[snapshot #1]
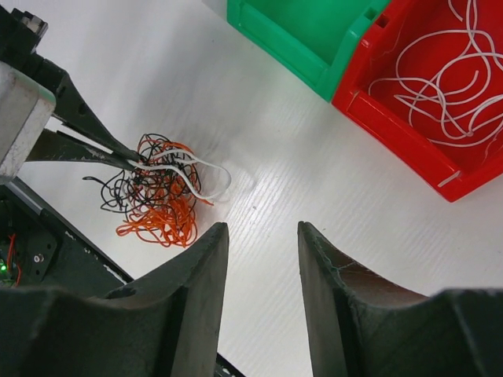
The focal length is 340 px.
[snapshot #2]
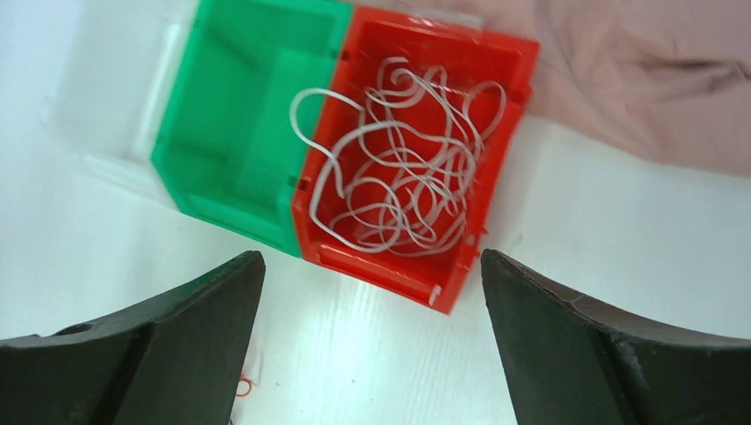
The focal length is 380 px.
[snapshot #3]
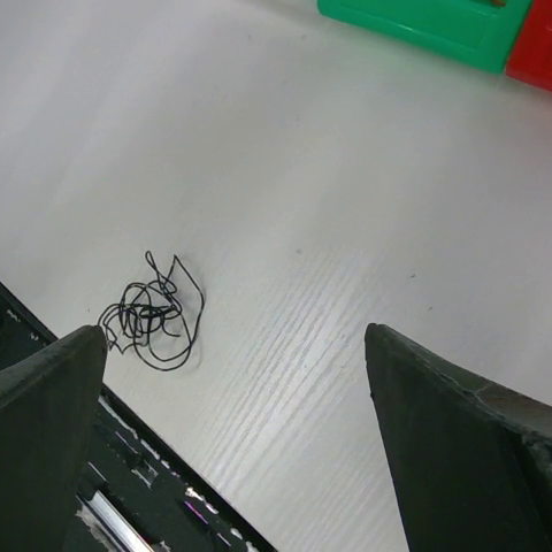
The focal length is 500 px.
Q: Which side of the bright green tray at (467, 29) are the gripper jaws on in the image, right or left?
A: left
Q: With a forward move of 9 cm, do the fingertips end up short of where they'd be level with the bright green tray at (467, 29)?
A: Yes
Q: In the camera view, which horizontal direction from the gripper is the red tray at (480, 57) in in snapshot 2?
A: right
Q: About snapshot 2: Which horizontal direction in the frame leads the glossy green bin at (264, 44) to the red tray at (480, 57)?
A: right
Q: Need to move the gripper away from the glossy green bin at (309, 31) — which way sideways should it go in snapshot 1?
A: left
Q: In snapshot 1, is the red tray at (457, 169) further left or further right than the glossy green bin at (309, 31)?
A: right
